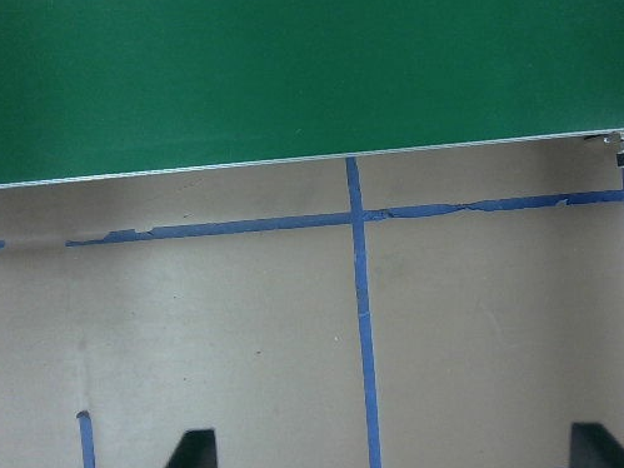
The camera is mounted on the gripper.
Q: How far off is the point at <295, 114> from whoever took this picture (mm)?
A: Somewhere near 428 millimetres.
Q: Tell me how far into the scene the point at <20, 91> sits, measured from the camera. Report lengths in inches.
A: I'd say 17.2 inches.
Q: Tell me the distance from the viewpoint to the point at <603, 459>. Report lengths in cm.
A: Approximately 12.2 centimetres.
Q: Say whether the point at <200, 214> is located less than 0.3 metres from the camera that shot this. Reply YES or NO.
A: NO
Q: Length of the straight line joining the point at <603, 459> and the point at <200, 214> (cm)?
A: Around 42.2 centimetres, point to point.
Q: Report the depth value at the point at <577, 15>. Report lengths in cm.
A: About 41.6 centimetres.
